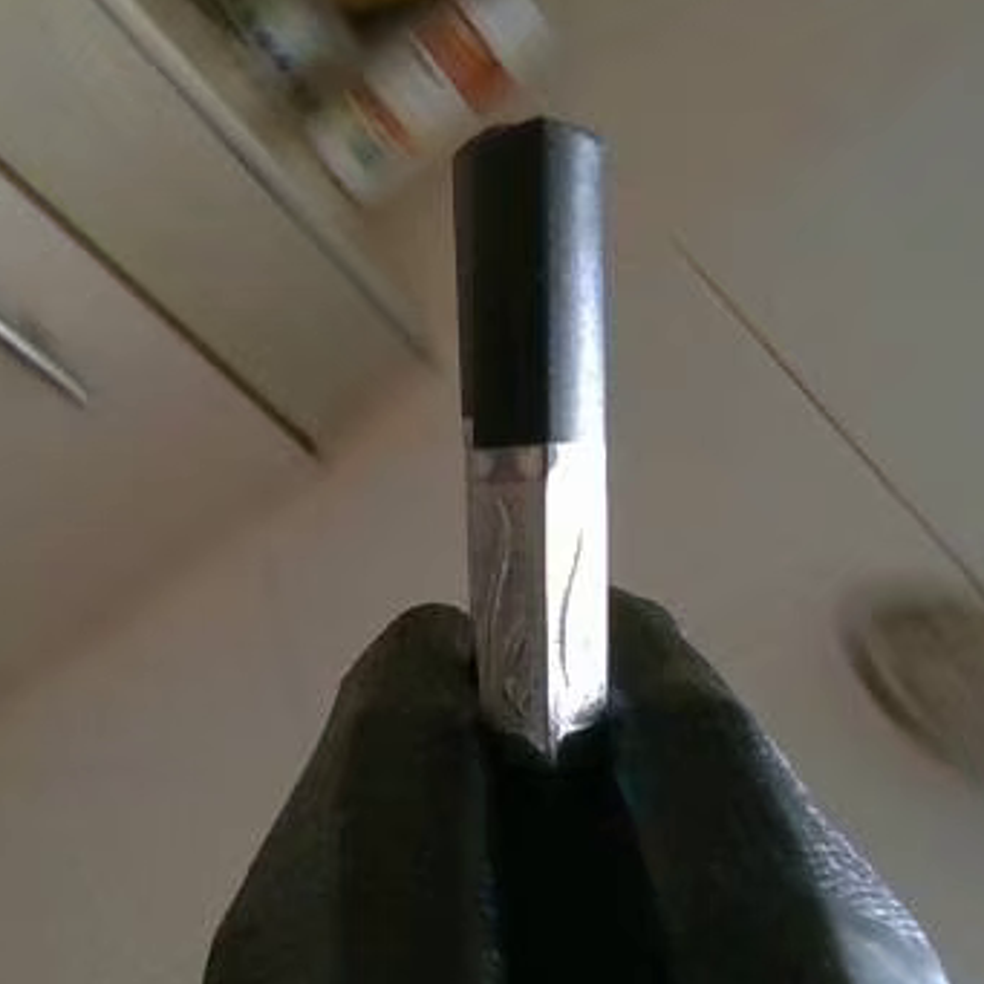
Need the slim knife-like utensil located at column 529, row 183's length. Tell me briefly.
Estimated 39 mm.
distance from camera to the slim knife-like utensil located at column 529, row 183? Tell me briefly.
Roughly 73 mm.
